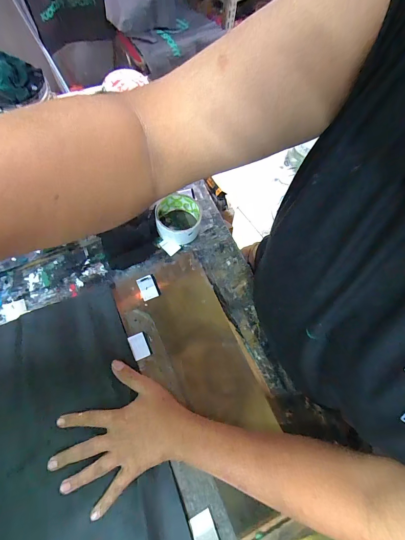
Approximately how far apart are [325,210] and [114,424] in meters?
0.370

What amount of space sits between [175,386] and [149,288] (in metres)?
0.167

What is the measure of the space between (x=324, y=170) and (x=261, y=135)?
2.38 inches

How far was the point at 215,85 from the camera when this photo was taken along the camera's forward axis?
19.5 centimetres

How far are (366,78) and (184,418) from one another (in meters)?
0.390

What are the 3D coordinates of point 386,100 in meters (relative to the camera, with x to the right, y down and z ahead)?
(0.118, -0.109, 0.176)

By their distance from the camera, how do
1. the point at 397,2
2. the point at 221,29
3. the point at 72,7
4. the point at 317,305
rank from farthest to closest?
the point at 221,29 → the point at 72,7 → the point at 317,305 → the point at 397,2

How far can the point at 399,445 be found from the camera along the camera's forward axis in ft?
0.733

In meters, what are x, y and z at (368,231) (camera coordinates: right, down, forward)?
(0.128, -0.030, 0.211)

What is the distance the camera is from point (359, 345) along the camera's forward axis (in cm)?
24.0

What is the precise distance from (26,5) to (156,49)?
561mm

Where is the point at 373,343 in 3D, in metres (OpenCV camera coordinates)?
(0.142, 0.061, 0.227)

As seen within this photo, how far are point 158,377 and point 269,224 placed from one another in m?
1.217

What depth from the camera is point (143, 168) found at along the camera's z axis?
20.8 centimetres

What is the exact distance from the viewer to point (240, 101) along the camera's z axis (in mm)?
194

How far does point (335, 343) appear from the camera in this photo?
0.876 feet

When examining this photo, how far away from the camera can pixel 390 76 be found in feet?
0.554

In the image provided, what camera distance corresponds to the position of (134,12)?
4.903ft

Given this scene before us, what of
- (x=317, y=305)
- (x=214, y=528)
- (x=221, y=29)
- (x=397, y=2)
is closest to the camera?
(x=397, y=2)

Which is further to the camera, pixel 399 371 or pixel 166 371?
pixel 166 371

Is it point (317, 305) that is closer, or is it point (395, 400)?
point (395, 400)

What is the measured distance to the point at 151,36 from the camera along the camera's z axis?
4.204 ft

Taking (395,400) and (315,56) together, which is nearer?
(315,56)
